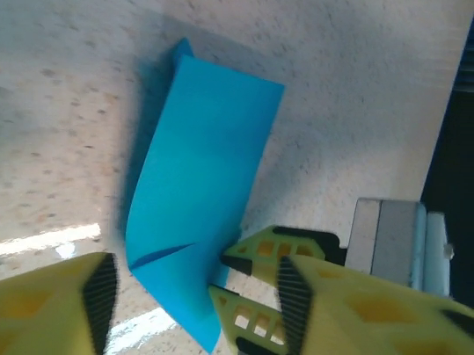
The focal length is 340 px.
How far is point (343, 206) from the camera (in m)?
0.357
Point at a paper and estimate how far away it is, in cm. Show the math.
Position in the image: (206, 162)
Opposite edges: (164, 308), (227, 69)
Size in the image = sqrt((227 - 164)^2 + (308 - 69)^2) = 247 px
Real size: about 13.3 cm
Distance = focal length * real size / size in the image = 340 * 13.3 / 247 = 18.3 cm
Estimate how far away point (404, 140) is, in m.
0.457
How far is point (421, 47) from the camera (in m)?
0.414
